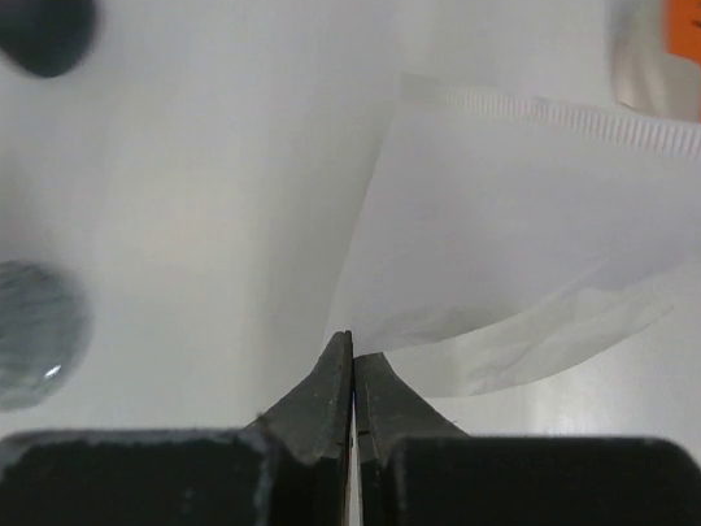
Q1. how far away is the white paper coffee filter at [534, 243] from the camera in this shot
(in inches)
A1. 11.7 in

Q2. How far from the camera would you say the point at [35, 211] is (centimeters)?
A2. 40.2 cm

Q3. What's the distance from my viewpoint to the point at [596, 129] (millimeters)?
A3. 305 mm

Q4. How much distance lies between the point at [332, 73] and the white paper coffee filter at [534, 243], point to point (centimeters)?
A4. 18.4 cm

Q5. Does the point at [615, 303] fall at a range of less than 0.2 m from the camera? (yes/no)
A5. no

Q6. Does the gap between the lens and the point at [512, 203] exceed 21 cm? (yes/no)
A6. yes

